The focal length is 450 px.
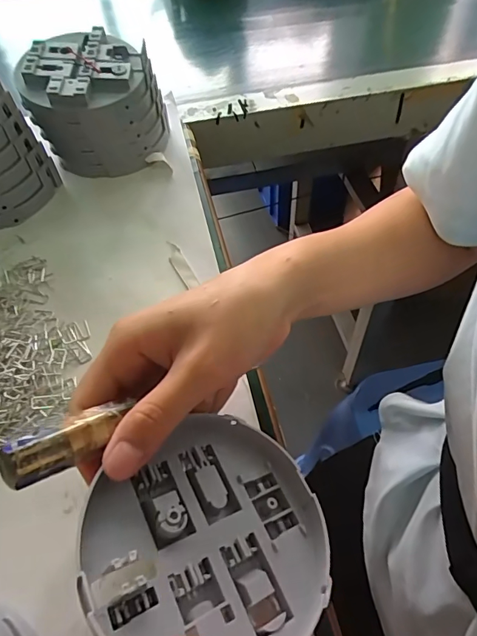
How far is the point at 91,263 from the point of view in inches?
13.55

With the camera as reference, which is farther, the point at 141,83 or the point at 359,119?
the point at 359,119

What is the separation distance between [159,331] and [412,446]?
10.69 inches

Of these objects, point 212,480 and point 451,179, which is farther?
point 451,179

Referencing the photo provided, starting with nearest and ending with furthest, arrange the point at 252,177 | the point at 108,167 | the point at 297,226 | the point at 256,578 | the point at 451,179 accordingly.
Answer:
the point at 256,578, the point at 451,179, the point at 108,167, the point at 252,177, the point at 297,226

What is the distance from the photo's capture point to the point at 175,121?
1.515 feet

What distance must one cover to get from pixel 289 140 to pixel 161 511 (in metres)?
0.419

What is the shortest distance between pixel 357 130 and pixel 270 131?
0.344 ft

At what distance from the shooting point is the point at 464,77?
1.578 ft

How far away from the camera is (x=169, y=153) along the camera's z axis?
41.7cm

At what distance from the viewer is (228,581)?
0.191 metres

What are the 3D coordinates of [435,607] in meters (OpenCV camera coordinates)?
(0.128, 0.188, 0.297)

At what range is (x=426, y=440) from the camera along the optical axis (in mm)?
372

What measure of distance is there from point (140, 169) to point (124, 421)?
0.921ft

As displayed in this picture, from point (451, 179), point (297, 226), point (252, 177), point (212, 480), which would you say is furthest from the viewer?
point (297, 226)

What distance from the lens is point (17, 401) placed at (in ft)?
0.917

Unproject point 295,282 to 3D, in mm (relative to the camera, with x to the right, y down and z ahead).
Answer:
(30, -19, 235)

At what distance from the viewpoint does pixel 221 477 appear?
21.9cm

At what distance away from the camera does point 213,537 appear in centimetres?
20.1

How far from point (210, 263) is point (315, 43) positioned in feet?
3.002

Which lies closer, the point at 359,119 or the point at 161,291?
the point at 161,291

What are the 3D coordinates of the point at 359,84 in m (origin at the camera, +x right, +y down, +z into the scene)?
(0.132, -0.255, 0.479)

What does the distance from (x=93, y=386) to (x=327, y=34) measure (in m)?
1.072
